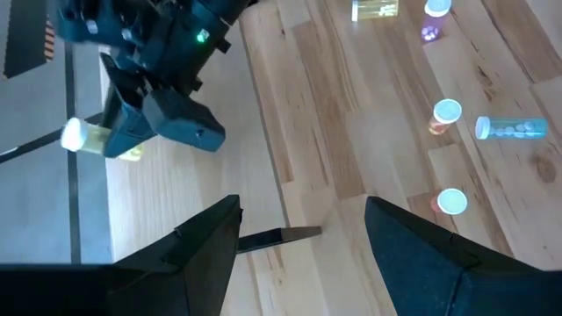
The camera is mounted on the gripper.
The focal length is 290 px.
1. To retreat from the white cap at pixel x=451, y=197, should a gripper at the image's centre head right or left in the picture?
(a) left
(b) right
(a)
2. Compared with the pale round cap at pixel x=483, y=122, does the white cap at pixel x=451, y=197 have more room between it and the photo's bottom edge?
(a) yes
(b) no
(b)
